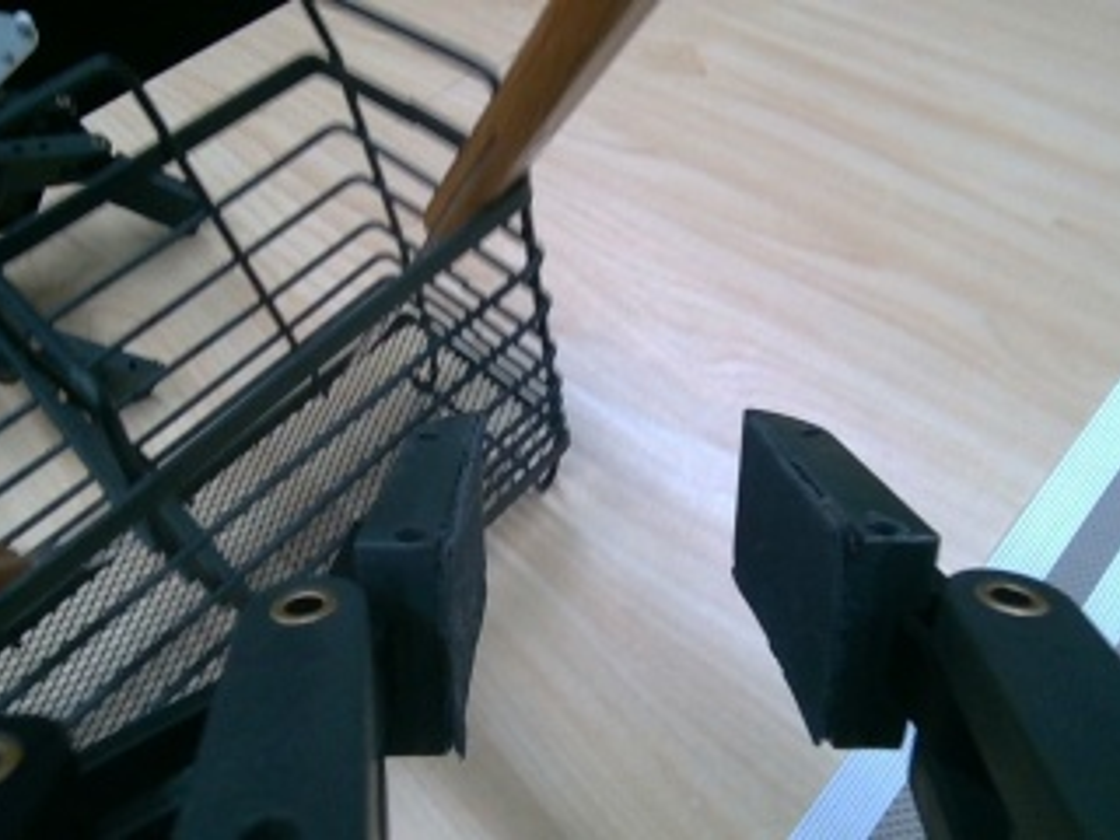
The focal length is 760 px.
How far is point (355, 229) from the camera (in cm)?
33.4
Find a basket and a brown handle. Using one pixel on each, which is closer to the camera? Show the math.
Basket: at (141, 372), depth ≈ 28.3 cm
Brown handle: at (540, 96), depth ≈ 11.5 cm
Compare the depths: 11.5 < 28.3
Closer to the camera: brown handle
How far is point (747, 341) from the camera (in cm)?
27.8
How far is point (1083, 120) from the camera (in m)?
0.324
